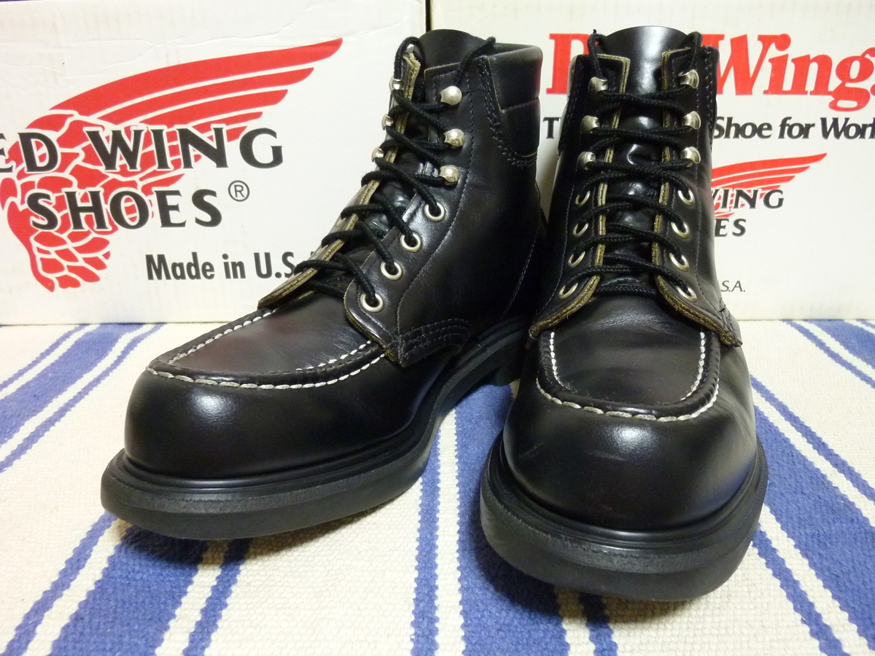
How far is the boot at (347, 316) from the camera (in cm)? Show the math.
Endpoints: (539, 48), (155, 530)
Real span ≈ 31.2 cm
Span in the image = √((539 − 155)² + (530 − 48)²) = 616 px
Focal length ≈ 630 px
Depth = focal length × real span / span in the image = 630 × 31.2 / 616 = 31.9 cm
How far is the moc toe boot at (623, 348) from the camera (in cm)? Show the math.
Endpoints: (715, 49), (594, 594)
Real span ≈ 27.5 cm
Span in the image = √((715 − 594)² + (594 − 49)²) = 558 px
Depth = focal length × real span / span in the image = 630 × 27.5 / 558 = 31.0 cm
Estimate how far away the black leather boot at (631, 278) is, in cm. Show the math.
Endpoints: (696, 32), (573, 588)
Real span ≈ 28.0 cm
Span in the image = √((696 − 573)² + (588 − 32)²) = 569 px
Depth = focal length × real span / span in the image = 630 × 28.0 / 569 = 31.0 cm
